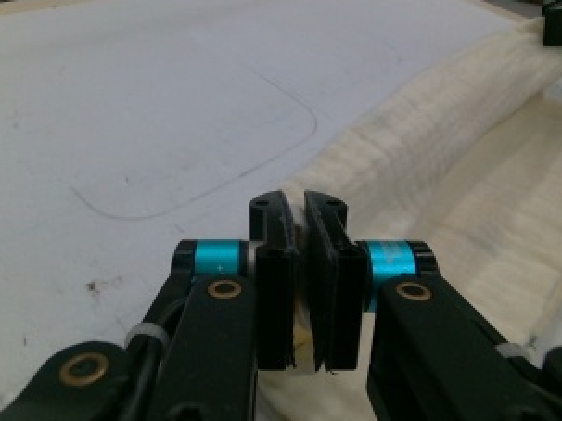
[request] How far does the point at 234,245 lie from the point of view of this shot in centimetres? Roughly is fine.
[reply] 8
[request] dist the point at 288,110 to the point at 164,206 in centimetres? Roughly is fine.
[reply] 11
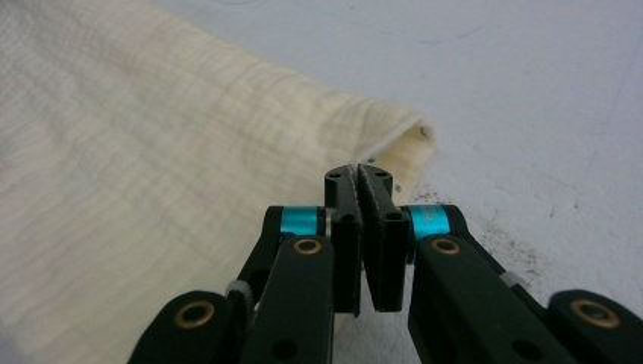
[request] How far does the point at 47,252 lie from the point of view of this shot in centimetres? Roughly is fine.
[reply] 13
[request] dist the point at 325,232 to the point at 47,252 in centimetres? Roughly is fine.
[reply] 12
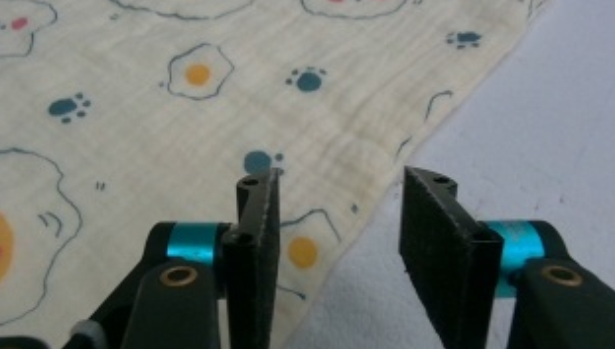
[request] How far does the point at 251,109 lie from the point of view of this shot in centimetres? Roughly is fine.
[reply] 17
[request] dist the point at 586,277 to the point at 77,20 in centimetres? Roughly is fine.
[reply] 22
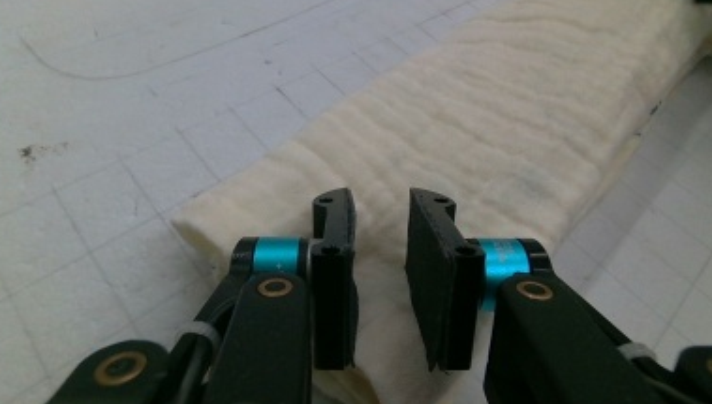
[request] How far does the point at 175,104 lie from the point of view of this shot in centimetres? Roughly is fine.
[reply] 14
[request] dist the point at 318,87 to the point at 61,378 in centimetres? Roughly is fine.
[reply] 12
